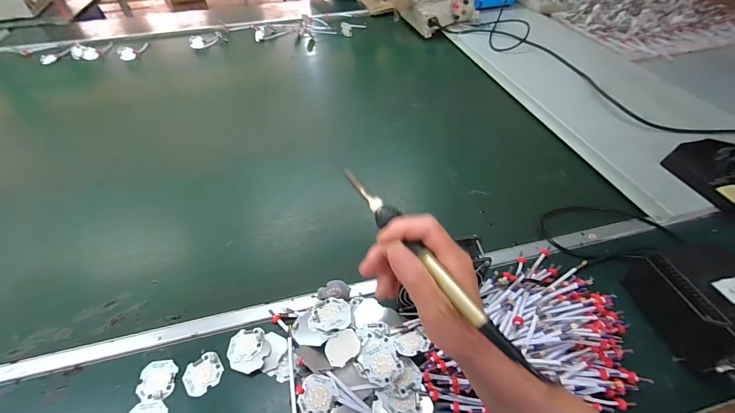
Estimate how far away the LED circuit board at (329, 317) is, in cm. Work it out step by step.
Edges: (308, 320), (352, 320)
True span parallel to the image plane ≈ 6.4 cm
Span in pixels = 352 − 308 = 44 px
Focal length ≈ 330 px
Depth = focal length × true span ÷ span in pixels = 330 × 6.4 ÷ 44 = 48.0 cm
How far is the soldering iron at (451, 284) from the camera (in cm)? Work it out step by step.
Edges: (345, 174), (550, 383)
True span parallel to the image plane ≈ 23.0 cm
Span in pixels = √((550 − 345)² + (383 − 174)²) = 293 px
Depth = focal length × true span ÷ span in pixels = 330 × 23.0 ÷ 293 = 25.9 cm
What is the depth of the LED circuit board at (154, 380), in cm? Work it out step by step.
Edges: (136, 386), (175, 386)
True span parallel to the image plane ≈ 5.1 cm
Span in pixels = 175 − 136 = 39 px
Depth = focal length × true span ÷ span in pixels = 330 × 5.1 ÷ 39 = 43.2 cm
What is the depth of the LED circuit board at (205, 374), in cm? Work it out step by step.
Edges: (184, 387), (221, 361)
True span parallel to the image plane ≈ 6.0 cm
Span in pixels = √((221 − 184)² + (387 − 361)²) = 45 px
Depth = focal length × true span ÷ span in pixels = 330 × 6.0 ÷ 45 = 44.0 cm
